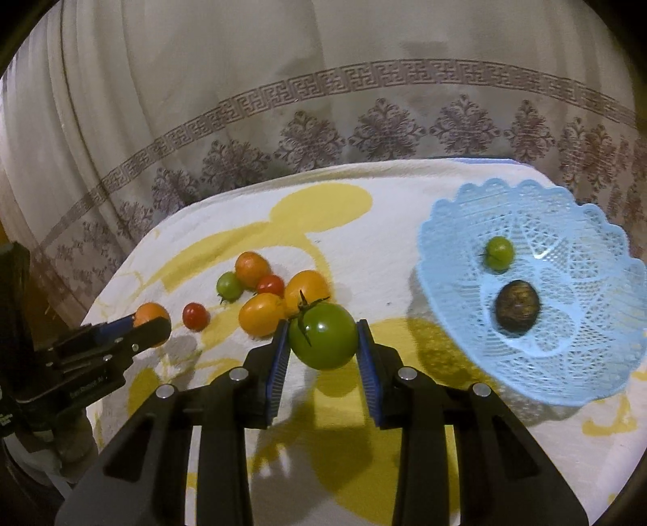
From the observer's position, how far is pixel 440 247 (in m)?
0.177

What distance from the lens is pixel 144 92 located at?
334 mm

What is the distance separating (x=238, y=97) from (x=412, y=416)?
48.8 centimetres

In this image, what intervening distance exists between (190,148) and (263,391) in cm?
55.8

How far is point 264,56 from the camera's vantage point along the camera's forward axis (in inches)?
12.31

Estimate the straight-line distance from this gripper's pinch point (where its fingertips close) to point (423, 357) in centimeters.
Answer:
8.2

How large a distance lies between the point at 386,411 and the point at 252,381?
4.4 centimetres

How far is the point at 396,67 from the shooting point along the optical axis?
307 millimetres

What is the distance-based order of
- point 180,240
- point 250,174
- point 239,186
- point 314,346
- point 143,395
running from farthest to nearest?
point 239,186 → point 250,174 → point 180,240 → point 143,395 → point 314,346

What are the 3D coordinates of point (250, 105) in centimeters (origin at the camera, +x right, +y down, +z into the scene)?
(-12.8, -28.9, 37.1)

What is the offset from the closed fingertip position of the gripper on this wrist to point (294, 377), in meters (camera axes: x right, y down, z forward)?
(-0.021, 0.048, 0.045)

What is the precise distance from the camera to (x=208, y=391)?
6.6 centimetres

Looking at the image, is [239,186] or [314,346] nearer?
[314,346]

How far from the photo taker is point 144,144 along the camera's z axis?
0.423 m

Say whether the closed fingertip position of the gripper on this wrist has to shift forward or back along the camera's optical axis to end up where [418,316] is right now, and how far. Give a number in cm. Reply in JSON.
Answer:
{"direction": "forward", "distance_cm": 5.4}

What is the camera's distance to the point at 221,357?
0.203 metres

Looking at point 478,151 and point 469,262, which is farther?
point 478,151

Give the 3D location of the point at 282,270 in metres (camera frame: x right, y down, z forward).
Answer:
(-0.042, 0.005, 0.264)

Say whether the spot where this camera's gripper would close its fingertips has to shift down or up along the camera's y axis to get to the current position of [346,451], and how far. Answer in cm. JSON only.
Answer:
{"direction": "down", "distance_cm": 8.1}

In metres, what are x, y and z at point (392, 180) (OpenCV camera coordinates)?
(0.106, -0.126, 0.346)

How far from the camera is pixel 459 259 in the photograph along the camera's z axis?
0.614 feet

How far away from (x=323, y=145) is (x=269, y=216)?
0.672ft

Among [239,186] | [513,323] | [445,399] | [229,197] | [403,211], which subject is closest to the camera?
[445,399]

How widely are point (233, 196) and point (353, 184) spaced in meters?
0.226

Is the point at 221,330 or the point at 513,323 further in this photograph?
the point at 221,330

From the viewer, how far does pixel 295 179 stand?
413 millimetres

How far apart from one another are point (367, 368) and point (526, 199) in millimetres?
235
